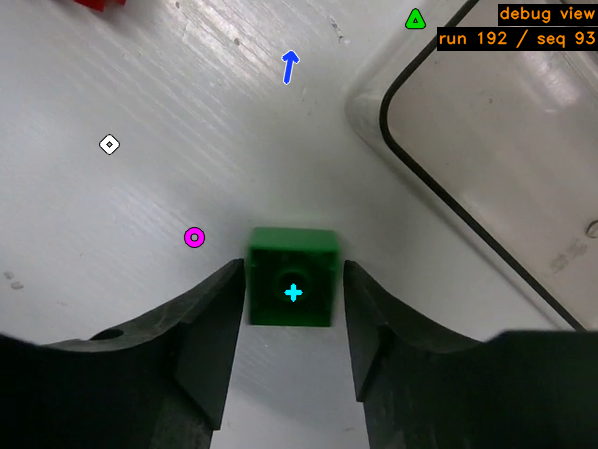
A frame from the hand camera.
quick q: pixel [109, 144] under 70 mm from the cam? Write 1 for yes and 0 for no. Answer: 0
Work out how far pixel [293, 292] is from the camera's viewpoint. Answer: Roughly 130 mm
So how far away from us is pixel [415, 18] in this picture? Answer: Roughly 124 mm
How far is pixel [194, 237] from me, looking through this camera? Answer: Roughly 146 mm
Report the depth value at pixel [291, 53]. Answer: Roughly 127 mm
